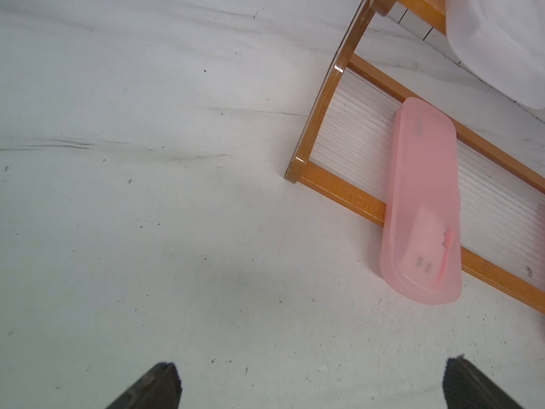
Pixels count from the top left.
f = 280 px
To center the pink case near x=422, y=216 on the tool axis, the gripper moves 11 cm to the right and 3 cm down.
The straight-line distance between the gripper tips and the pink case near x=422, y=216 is 20 cm.
